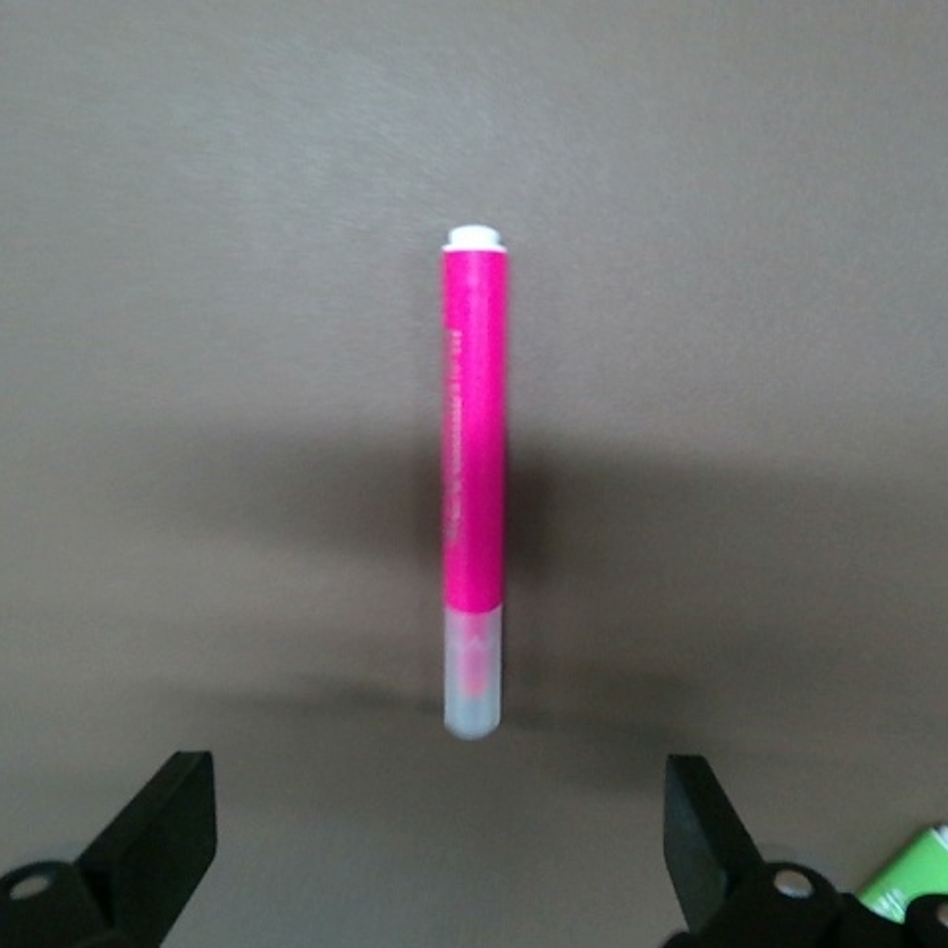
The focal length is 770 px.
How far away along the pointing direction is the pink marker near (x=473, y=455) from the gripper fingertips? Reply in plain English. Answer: The approach depth from the fingertips to the pink marker near (x=473, y=455) is about 41 mm.
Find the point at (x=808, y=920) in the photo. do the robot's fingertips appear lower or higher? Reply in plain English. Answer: In the photo, the robot's fingertips appear higher than the point at (x=808, y=920).
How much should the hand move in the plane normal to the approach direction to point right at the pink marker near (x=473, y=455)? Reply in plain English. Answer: The sideways and vertical offset from the gripper's axis to the pink marker near (x=473, y=455) is 6 mm right and 66 mm up.
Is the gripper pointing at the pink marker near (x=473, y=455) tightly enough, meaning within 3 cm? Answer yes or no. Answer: no
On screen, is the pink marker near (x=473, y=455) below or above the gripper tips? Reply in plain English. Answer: The pink marker near (x=473, y=455) appears above the gripper tips in the picture.
